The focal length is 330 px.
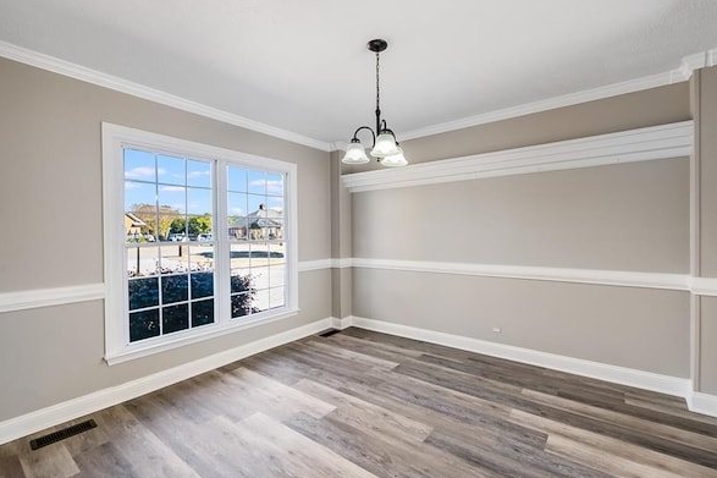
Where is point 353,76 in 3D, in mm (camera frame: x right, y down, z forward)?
(-40, -1421, 2877)

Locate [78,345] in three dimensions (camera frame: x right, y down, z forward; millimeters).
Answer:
(-2240, 851, 2716)

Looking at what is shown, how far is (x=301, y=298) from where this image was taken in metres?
4.58

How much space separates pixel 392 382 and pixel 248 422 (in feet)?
4.35

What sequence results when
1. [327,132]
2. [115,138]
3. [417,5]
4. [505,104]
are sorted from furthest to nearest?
[327,132]
[505,104]
[115,138]
[417,5]

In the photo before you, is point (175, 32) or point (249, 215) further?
point (249, 215)

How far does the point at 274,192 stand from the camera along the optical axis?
4.34 metres

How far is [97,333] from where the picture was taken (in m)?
2.81

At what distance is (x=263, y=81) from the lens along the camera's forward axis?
2.97 m

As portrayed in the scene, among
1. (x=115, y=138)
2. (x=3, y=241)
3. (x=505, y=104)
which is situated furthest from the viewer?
(x=505, y=104)

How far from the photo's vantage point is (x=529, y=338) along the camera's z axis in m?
3.52

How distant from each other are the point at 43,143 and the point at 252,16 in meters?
1.90

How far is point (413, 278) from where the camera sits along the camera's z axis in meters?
4.41

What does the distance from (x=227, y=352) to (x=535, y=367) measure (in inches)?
131

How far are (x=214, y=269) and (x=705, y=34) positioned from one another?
182 inches

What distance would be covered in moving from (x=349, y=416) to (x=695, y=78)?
386cm

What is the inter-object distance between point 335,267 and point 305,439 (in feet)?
9.31

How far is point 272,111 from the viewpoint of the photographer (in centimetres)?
368

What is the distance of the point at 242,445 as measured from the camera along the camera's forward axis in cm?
229

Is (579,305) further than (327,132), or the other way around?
(327,132)

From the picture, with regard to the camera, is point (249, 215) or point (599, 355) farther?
point (249, 215)

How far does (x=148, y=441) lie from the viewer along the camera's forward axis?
92.7 inches

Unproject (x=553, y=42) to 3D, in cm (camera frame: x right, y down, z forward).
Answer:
(144, -144, 238)
